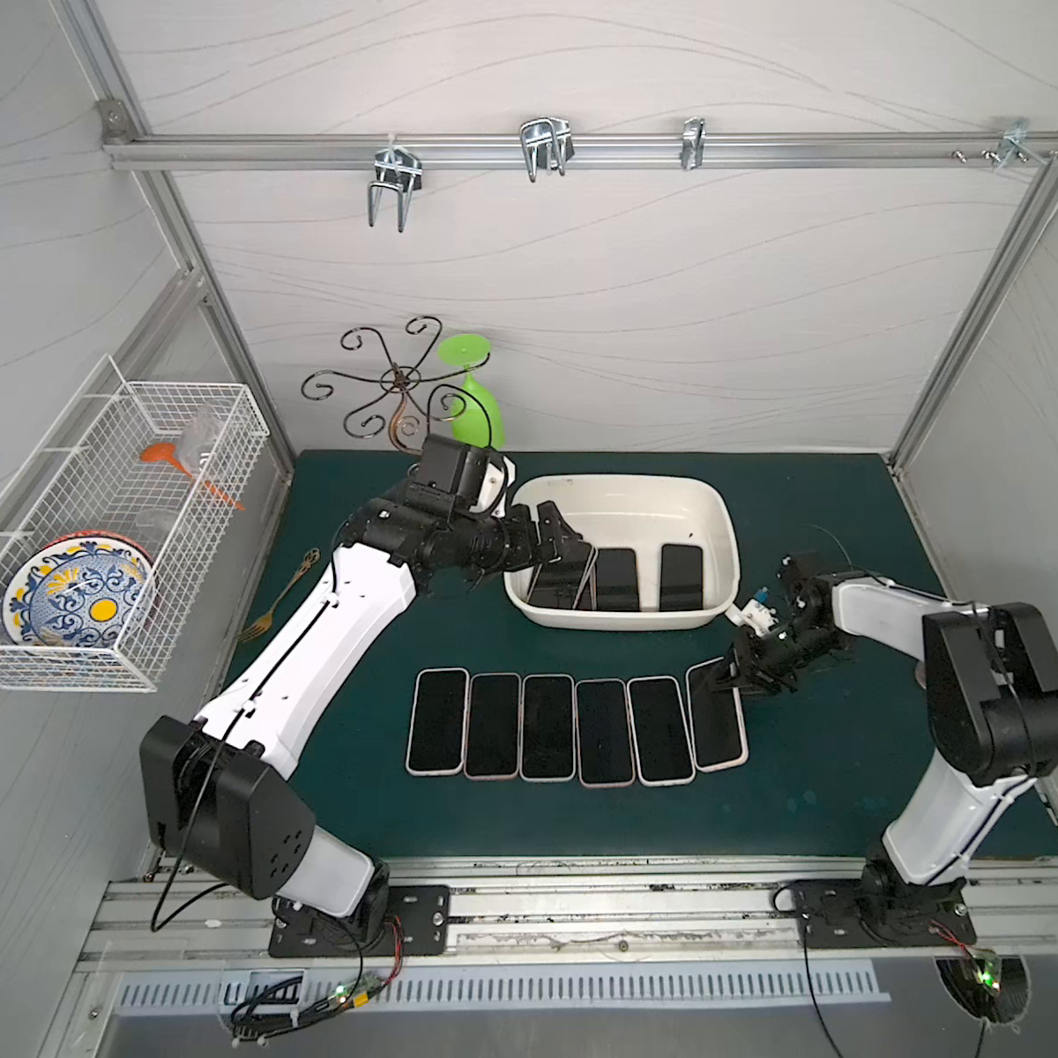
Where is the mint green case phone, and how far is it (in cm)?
(547, 729), 89.0 cm
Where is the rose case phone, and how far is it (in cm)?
(495, 703), 92.0 cm
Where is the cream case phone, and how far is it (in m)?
(657, 714), 0.904 m
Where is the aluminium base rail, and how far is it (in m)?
(499, 911), 0.763 m
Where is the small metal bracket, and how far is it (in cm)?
(691, 155), 79.6 cm
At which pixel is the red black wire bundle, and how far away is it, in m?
(258, 1015), 0.700 m
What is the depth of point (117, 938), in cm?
74.2
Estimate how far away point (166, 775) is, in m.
0.419
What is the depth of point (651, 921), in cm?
76.0
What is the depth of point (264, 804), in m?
0.410
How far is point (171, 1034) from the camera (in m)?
0.691
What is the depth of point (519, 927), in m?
0.753
